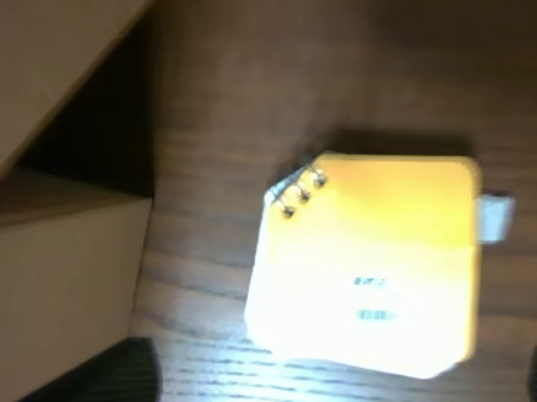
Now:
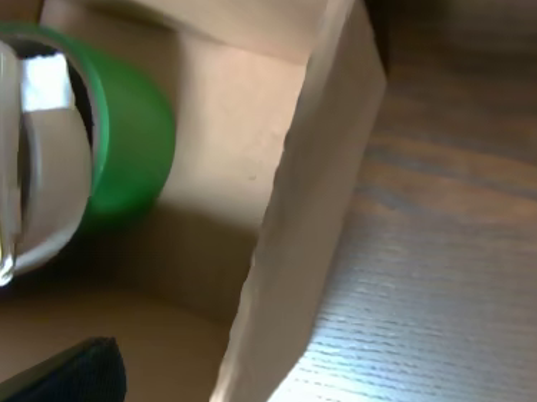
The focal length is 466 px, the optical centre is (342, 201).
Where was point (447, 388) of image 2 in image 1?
out of view
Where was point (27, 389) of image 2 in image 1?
on the gripper
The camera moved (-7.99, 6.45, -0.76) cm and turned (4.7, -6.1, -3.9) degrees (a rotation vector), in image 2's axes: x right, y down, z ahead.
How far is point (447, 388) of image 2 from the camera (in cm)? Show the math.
In image 1: out of view, so can't triangulate
Estimated depth ≈ 20.6 cm
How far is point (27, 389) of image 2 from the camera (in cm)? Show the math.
In image 1: it moves with the camera, so can't triangulate
Estimated depth ≈ 7.2 cm
